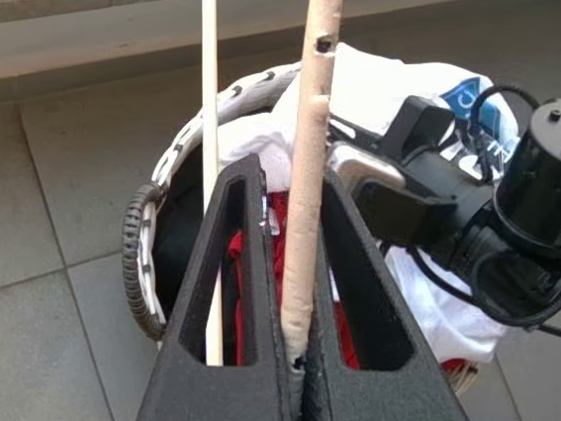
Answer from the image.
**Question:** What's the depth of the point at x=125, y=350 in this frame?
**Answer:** 842 mm

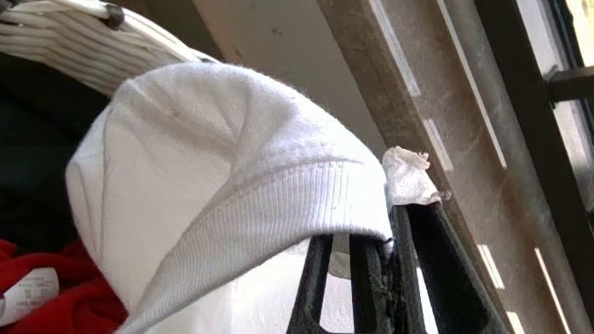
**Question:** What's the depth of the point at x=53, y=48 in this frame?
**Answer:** 212 mm

